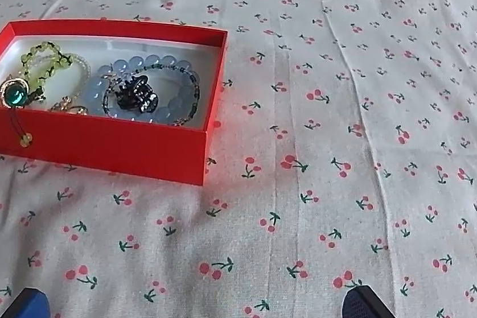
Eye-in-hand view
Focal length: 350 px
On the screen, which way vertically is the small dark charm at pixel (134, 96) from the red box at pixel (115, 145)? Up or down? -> Up.
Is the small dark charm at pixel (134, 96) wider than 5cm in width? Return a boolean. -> False
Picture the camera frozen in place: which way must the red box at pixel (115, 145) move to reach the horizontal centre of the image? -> Right.
